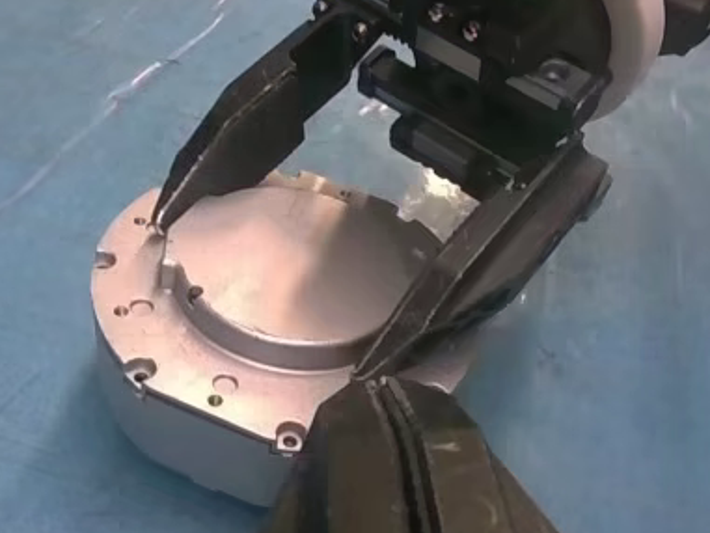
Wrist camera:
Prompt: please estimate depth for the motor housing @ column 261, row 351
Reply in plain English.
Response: Seen from the camera, the motor housing @ column 261, row 351 lies at a depth of 5.9 in.

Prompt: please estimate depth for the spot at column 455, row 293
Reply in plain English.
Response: Seen from the camera, the spot at column 455, row 293 lies at a depth of 5.9 in.

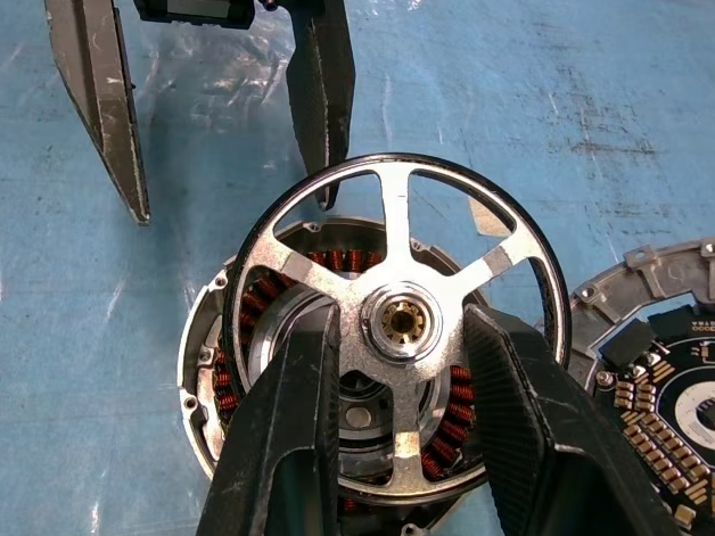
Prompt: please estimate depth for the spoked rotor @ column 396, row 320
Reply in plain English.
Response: Seen from the camera, the spoked rotor @ column 396, row 320 lies at a depth of 3.8 in.

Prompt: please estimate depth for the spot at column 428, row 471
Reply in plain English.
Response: Seen from the camera, the spot at column 428, row 471 lies at a depth of 4.1 in.

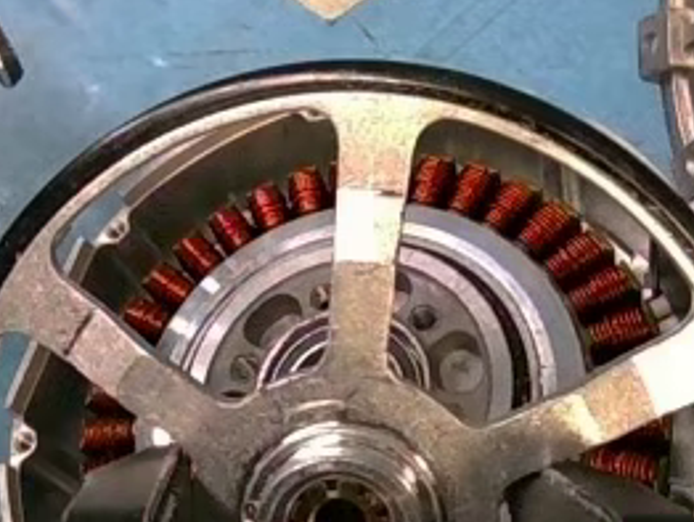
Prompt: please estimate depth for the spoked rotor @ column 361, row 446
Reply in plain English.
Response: Seen from the camera, the spoked rotor @ column 361, row 446 lies at a depth of 3.6 in.

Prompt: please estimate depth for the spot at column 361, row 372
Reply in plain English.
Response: Seen from the camera, the spot at column 361, row 372 lies at a depth of 3.8 in.

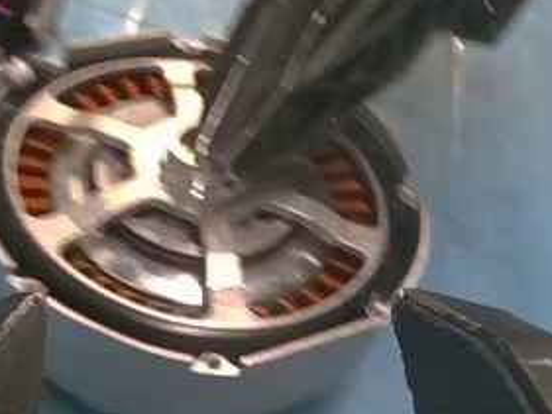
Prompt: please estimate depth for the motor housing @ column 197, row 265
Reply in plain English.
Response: Seen from the camera, the motor housing @ column 197, row 265 lies at a depth of 5.6 in.

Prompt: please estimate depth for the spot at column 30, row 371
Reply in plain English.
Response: Seen from the camera, the spot at column 30, row 371 lies at a depth of 3.6 in.

